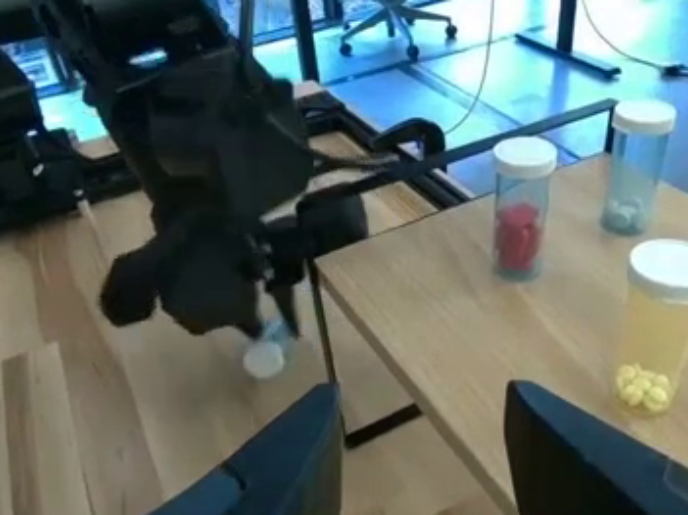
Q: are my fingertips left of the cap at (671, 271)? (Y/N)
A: Y
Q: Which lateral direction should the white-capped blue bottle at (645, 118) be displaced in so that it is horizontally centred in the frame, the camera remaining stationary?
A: left
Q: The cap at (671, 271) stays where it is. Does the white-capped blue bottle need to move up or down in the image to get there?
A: down
